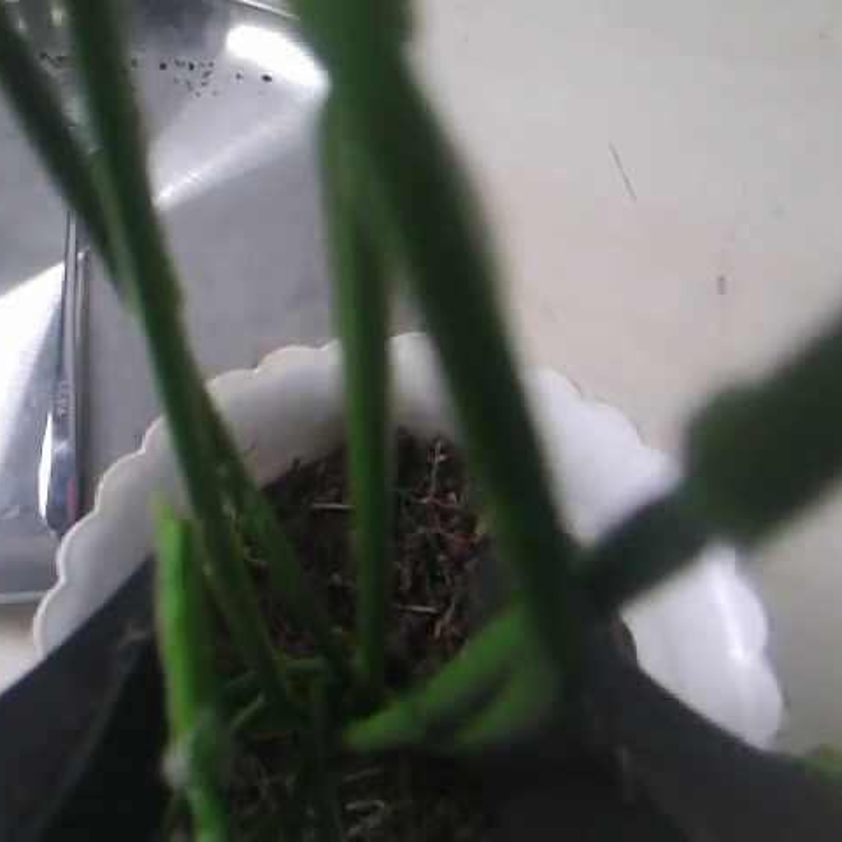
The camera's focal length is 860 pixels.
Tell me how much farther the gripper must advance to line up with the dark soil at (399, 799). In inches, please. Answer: About 0.7 in.
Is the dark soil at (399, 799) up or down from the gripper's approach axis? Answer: Down.
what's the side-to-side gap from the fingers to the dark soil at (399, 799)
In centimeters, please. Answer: 1.1 cm right.
